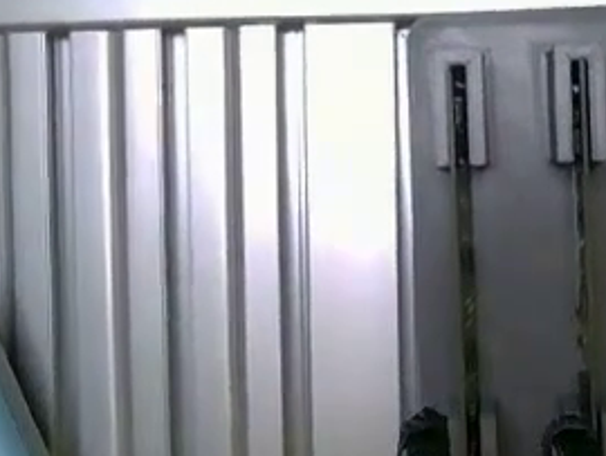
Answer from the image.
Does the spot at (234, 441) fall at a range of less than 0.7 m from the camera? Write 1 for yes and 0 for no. 1
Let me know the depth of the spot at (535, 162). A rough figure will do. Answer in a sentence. It's roughly 0.27 m from the lens.
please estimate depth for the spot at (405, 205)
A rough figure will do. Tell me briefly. Somewhere near 0.29 m.
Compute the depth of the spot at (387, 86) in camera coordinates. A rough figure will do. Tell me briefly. Approximately 0.29 m.
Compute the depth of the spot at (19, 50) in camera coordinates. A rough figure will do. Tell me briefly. Looks like 0.31 m.
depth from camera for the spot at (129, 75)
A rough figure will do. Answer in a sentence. I'd estimate 0.30 m.
